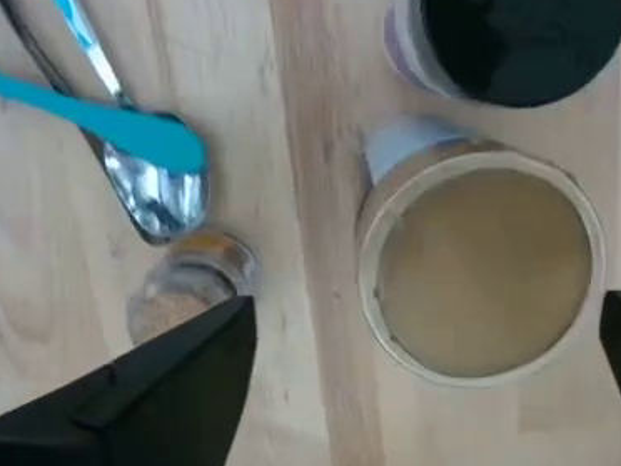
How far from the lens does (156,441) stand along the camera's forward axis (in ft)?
0.238

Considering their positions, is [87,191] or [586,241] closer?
[586,241]

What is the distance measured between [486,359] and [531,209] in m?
0.038

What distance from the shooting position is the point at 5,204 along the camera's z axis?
0.240 meters

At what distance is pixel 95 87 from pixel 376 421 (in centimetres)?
19.4

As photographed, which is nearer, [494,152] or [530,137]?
[494,152]

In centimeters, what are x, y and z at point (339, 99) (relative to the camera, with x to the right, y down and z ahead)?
(1.2, -5.4, 21.8)

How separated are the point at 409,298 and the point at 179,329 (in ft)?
0.185

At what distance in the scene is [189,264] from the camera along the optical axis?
0.204 metres

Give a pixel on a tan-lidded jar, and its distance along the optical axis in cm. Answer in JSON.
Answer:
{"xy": [479, 261], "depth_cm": 12.4}

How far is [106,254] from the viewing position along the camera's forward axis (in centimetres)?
24.5

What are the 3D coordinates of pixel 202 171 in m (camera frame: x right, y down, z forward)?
(-0.042, -0.024, 0.219)

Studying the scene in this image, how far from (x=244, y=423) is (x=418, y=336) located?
0.166m

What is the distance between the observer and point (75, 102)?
21.5 cm

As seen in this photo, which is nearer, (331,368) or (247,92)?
(247,92)

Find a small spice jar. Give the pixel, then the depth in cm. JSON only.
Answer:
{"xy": [187, 286], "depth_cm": 19.1}

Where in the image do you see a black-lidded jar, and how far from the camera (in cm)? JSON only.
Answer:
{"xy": [521, 2], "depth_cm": 10.1}

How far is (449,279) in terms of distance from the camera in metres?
0.125

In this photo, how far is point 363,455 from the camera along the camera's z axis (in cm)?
27.1

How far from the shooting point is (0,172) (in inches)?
9.28
